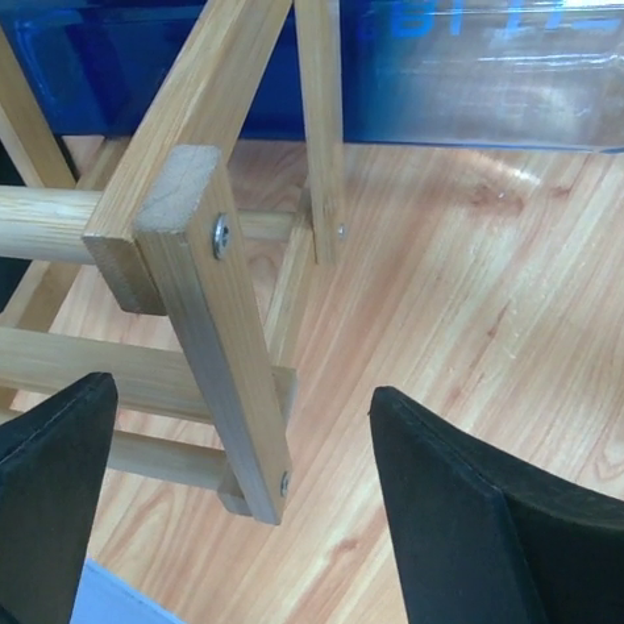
Were the wrist camera rolled upside down about its lens axis, would the blue bottle at (466,65) show up to the right or left of the end slat at (216,328)? left
Looking at this photo directly, which side of the picture is the end slat at (216,328) on, right or left? left
